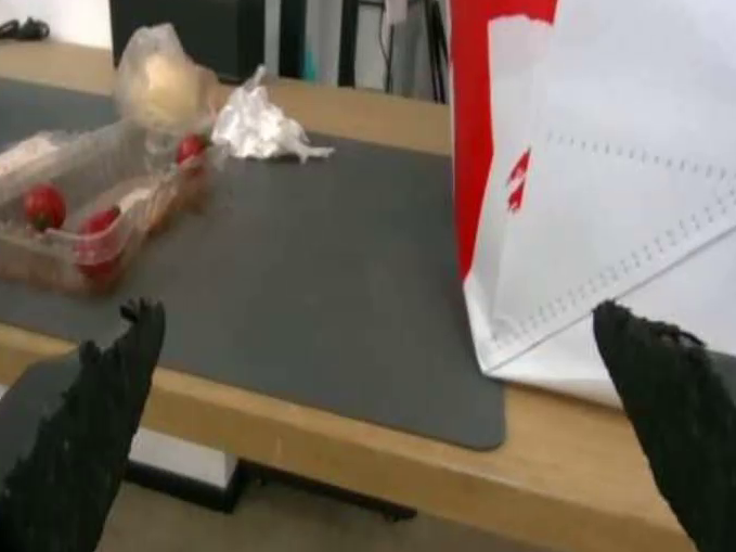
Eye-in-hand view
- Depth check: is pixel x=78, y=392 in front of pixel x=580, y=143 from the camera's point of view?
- yes
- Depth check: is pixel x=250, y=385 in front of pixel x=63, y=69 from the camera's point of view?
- yes
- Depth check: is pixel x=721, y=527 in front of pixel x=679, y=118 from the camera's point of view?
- yes
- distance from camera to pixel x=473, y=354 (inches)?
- roughly 11.9 in
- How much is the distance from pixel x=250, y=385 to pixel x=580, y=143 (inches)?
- roughly 6.9 in
